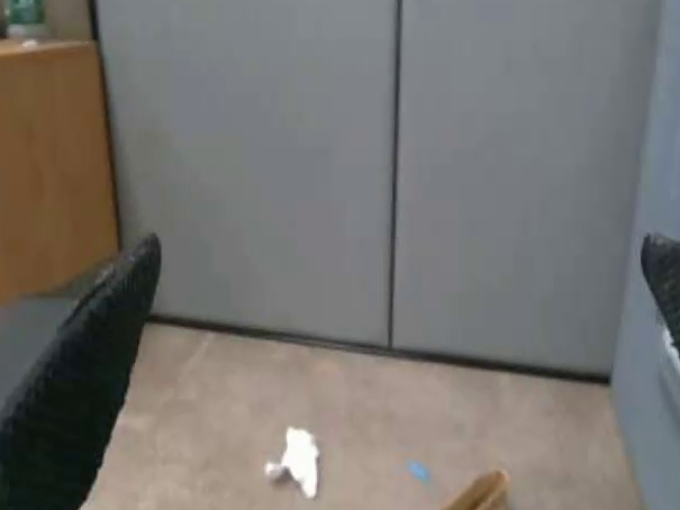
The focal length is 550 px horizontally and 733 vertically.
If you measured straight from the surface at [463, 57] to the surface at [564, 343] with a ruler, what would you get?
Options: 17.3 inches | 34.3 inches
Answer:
17.3 inches
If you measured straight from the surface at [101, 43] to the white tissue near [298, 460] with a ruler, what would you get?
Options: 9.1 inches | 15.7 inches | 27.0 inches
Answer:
27.0 inches
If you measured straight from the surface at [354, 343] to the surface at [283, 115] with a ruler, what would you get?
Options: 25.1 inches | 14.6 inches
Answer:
14.6 inches
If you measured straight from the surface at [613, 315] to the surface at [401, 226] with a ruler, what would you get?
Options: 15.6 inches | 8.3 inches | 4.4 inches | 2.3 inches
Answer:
15.6 inches
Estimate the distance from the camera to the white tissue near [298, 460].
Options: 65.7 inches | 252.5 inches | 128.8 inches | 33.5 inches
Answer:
33.5 inches
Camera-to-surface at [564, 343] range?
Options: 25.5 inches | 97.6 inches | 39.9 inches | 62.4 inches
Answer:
39.9 inches
